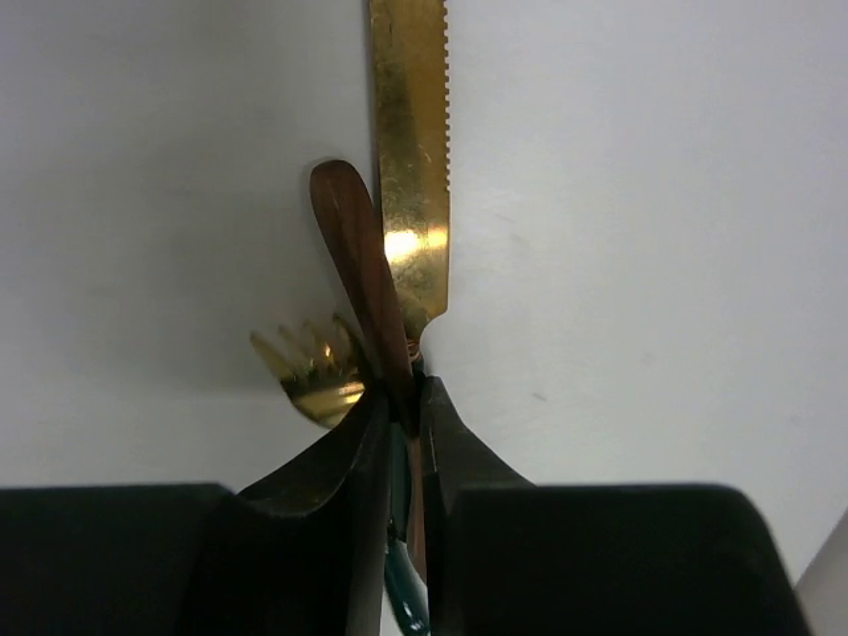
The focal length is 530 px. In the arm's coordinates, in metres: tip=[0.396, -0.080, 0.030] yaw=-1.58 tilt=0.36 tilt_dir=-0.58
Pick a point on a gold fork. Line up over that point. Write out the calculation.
Gold fork: at (322, 380)
Spot straight below the gripper: (408, 389)
Offset right in the picture ~ -0.023 m
Offset up in the picture ~ 0.007 m
Picture right, in the arm's axes = (cos(yaw), sin(yaw)) = (cos(-1.58), sin(-1.58)) = (-0.009, -1.000)
Picture up, in the arm's axes = (-sin(yaw), cos(yaw)) = (1.000, -0.009)
Move = offset right * picture right + offset up * picture up = -0.023 * (-0.009, -1.000) + 0.007 * (1.000, -0.009) = (0.007, 0.023) m
New position = tip + move = (0.396, -0.080) + (0.007, 0.023) = (0.403, -0.057) m
Distance to move = sqrt(0.007**2 + 0.023**2) = 0.024 m
Lined up before moving (within 0.02 m)? 0.024 >= 0.02, so no
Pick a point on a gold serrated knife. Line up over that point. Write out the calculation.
Gold serrated knife: at (407, 27)
Spot straight below the gripper: (408, 389)
Offset right in the picture ~ 0.003 m
Offset up in the picture ~ 0.091 m
Picture right, in the arm's axes = (cos(yaw), sin(yaw)) = (cos(-1.58), sin(-1.58)) = (-0.009, -1.000)
Picture up, in the arm's axes = (-sin(yaw), cos(yaw)) = (1.000, -0.009)
Move = offset right * picture right + offset up * picture up = 0.003 * (-0.009, -1.000) + 0.091 * (1.000, -0.009) = (0.091, -0.004) m
New position = tip + move = (0.396, -0.080) + (0.091, -0.004) = (0.487, -0.084) m
Distance to move = sqrt(0.091**2 + (-0.004)**2) = 0.091 m
Lined up before moving (within 0.02 m)? 0.091 >= 0.02, so no
